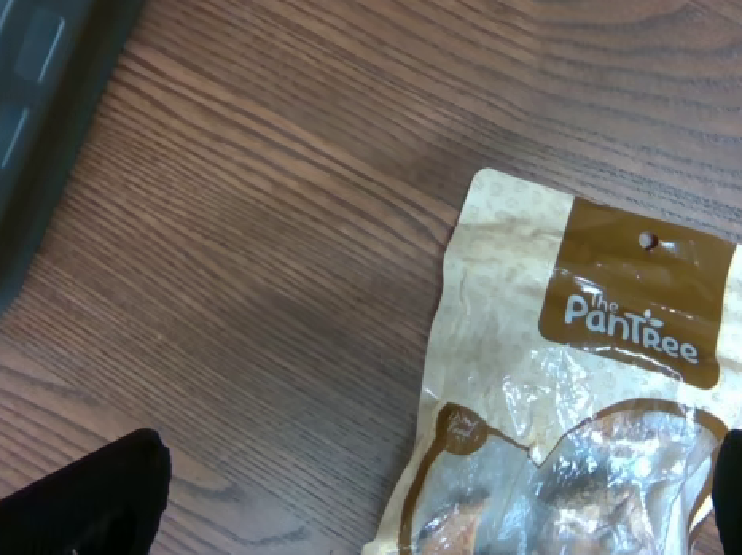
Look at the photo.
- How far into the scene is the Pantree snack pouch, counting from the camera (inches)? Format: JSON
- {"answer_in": 7.8}
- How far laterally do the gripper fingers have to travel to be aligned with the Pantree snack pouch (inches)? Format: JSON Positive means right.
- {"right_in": 3.0}
